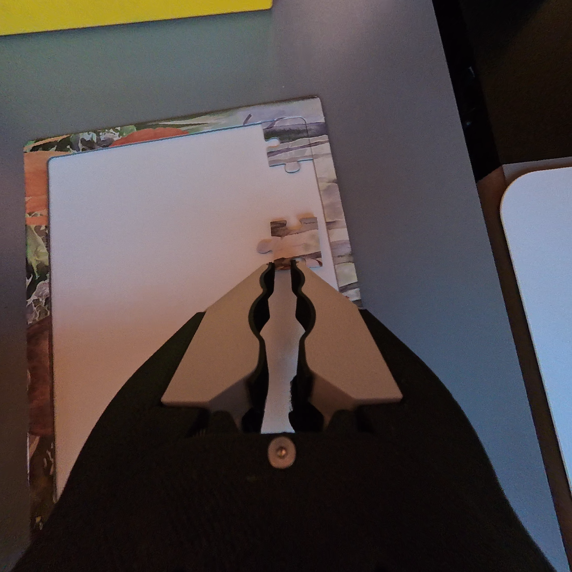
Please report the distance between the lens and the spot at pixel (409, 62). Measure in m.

0.18 meters

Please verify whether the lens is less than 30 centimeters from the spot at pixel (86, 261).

yes

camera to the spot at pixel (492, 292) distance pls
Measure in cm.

16 centimeters

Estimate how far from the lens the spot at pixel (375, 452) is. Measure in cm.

5 centimeters

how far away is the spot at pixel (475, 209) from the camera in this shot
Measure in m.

0.16 meters

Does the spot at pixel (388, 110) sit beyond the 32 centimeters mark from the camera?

no

